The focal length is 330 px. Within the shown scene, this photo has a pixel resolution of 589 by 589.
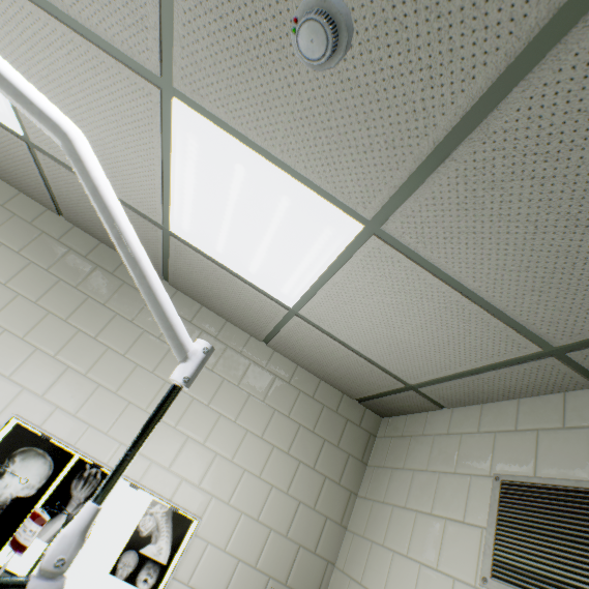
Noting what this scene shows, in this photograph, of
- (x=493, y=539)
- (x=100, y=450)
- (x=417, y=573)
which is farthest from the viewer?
(x=100, y=450)

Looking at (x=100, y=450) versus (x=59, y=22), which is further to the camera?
(x=100, y=450)

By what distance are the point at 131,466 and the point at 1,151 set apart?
94.8 inches

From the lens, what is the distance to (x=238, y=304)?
257cm

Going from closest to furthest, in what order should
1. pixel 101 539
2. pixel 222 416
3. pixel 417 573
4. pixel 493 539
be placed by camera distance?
pixel 493 539, pixel 417 573, pixel 101 539, pixel 222 416

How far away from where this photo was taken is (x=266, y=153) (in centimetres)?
138

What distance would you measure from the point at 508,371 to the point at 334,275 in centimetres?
104

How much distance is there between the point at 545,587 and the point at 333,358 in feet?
5.18

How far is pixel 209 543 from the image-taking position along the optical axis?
2238mm

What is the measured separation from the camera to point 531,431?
169 centimetres

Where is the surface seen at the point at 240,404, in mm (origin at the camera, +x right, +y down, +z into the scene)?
(-439, 894, 2677)

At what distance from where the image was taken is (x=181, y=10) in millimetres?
1083

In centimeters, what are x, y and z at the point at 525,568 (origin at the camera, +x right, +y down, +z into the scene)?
(96, 114, 135)

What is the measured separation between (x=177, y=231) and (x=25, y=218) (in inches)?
61.2

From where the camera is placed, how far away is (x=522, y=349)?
1562 mm

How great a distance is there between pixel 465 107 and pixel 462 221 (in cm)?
39

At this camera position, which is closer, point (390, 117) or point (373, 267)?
point (390, 117)

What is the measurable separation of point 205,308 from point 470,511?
2.31m

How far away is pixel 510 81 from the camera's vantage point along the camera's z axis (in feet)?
2.83

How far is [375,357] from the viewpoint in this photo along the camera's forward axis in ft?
7.37

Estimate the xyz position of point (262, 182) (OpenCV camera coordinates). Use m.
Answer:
(-0.14, -0.50, 1.49)

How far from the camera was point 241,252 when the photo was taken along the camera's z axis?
6.53 ft
